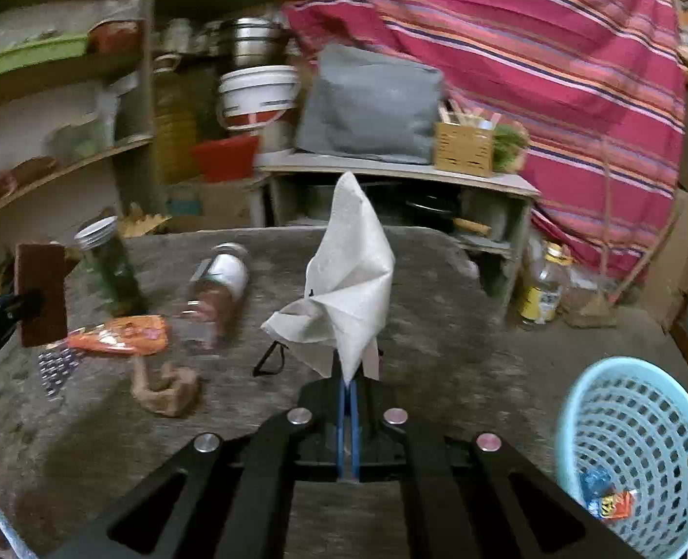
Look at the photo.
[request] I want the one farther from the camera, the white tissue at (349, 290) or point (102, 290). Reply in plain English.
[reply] Point (102, 290).
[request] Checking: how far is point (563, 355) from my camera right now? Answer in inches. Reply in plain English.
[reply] It's roughly 33.6 inches from the lens.
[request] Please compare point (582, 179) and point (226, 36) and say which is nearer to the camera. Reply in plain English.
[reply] It looks like point (226, 36) is nearer.
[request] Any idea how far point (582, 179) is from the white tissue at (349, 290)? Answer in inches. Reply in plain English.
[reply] About 52.3 inches apart.
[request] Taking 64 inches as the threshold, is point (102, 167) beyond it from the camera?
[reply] no
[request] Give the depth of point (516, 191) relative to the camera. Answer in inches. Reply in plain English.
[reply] Close to 25.5 inches.
